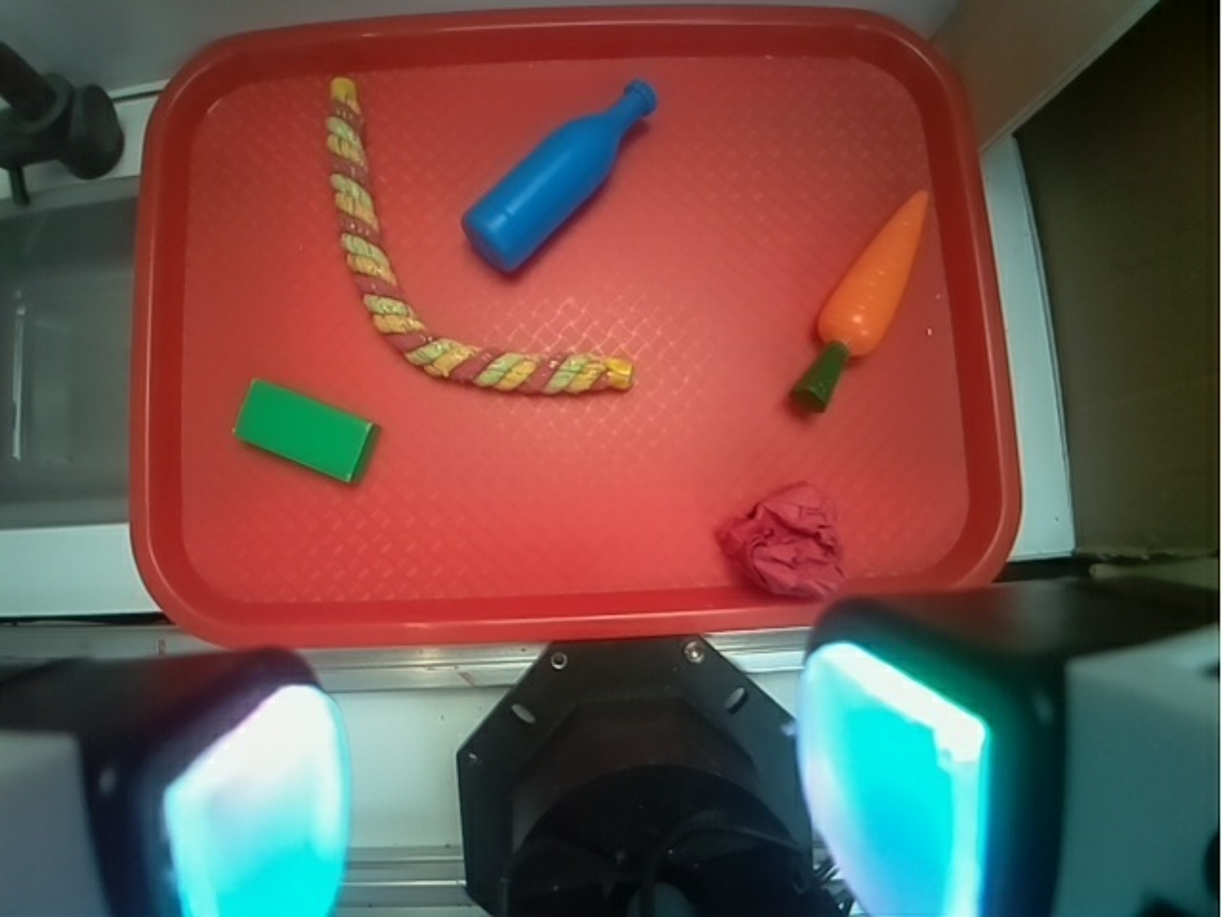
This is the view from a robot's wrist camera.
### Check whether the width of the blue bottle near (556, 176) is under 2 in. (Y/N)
Y

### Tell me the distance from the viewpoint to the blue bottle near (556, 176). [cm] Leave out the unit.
27.6

